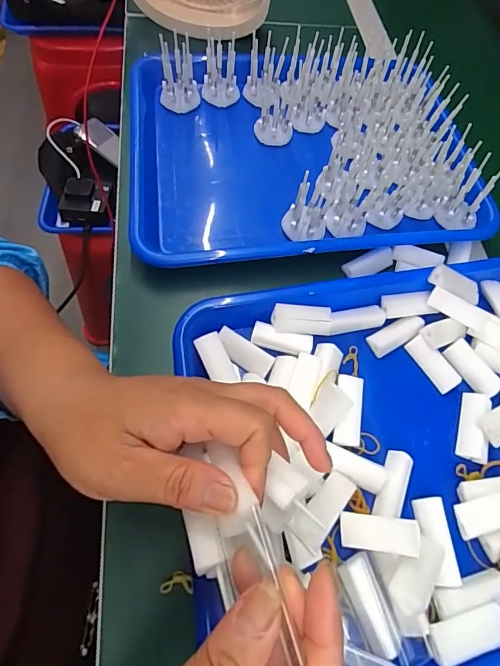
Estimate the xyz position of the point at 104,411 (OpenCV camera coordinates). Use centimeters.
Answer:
(-6.6, 3.2, 22.1)

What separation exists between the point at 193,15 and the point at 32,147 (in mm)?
1239

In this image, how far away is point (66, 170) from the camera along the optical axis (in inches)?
28.97

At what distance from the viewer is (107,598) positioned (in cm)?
30.2

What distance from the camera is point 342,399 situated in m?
0.298

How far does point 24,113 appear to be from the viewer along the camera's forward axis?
140.3 centimetres

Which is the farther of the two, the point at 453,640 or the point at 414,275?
the point at 414,275

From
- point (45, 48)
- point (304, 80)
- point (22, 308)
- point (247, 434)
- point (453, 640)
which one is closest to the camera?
point (247, 434)

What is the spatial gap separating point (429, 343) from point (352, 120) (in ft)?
0.805

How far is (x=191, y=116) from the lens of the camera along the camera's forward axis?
400mm

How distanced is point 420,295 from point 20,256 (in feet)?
1.082

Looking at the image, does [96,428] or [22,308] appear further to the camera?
[22,308]

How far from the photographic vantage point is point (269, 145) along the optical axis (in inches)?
15.51

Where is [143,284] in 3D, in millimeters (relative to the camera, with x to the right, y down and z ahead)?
(-87, -46, 362)

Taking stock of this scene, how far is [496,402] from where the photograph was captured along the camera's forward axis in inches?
12.38

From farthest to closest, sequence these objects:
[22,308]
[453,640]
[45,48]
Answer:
[45,48]
[22,308]
[453,640]

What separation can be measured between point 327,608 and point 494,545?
0.172 metres

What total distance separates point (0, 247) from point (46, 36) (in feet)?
2.214

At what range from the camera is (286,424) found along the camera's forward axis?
0.243 m

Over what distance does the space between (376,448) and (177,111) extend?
356 mm

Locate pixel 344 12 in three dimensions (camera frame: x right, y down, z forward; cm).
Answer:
(13.8, -47.2, 51.7)

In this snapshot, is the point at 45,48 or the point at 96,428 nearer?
the point at 96,428

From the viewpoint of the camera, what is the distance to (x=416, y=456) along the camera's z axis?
0.315 meters
